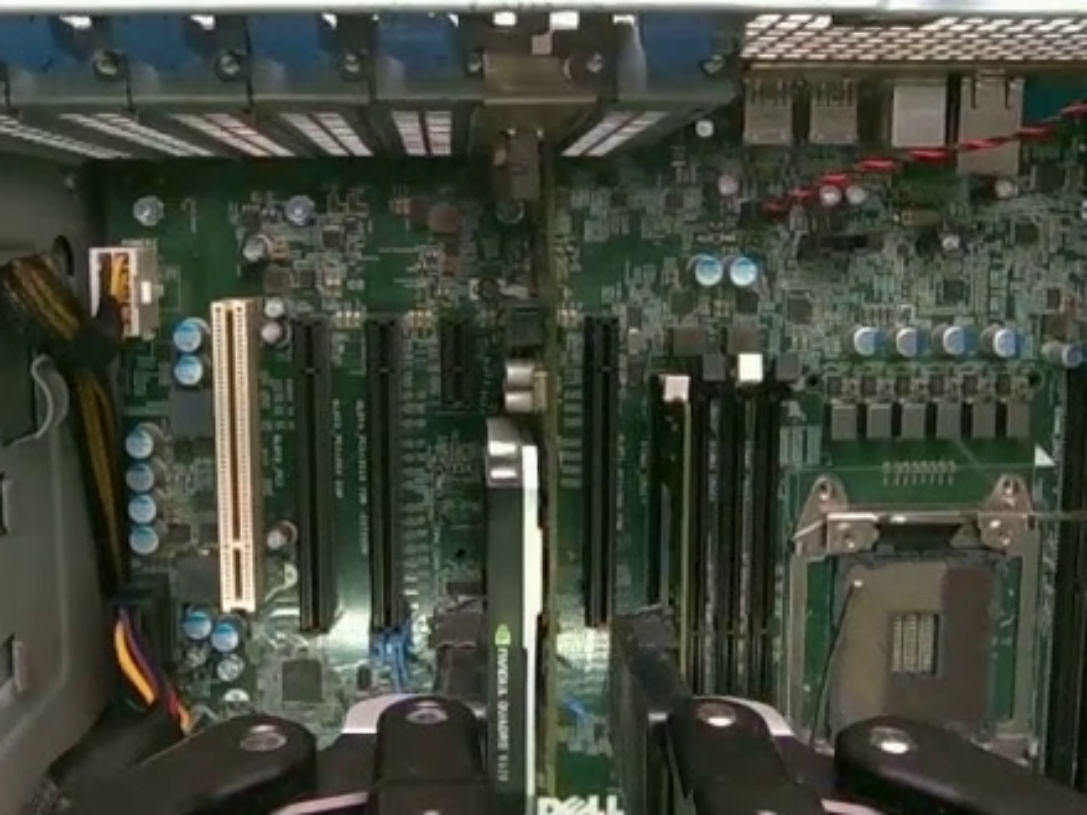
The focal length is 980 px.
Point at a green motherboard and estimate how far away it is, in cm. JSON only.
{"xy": [781, 375], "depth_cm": 26.3}
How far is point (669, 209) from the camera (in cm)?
27.6
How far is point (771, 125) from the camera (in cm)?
26.0
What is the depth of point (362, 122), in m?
0.19
